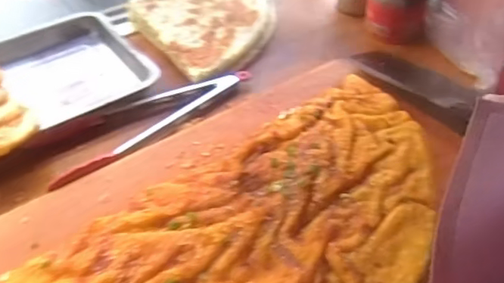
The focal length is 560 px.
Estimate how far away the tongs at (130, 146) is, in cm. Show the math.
Opposite edges: (49, 185), (250, 73)
True size ≈ 31.2 cm
Apparent size = √((250 − 49)² + (185 − 73)²) = 230 px
Depth = focal length × true size ÷ apparent size = 560 × 31.2 ÷ 230 = 76.0 cm
